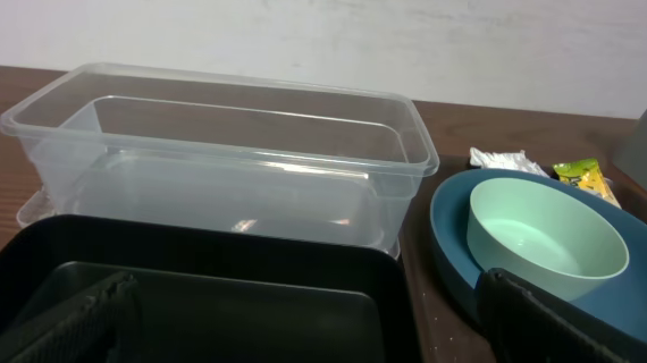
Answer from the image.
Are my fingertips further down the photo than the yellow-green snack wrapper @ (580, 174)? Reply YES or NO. YES.
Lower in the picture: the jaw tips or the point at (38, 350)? The point at (38, 350).
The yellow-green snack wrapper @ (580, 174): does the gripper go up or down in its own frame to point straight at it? Down.
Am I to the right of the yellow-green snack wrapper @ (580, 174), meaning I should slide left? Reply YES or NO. NO.
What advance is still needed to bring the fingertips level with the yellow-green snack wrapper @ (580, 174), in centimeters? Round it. ~30 cm.
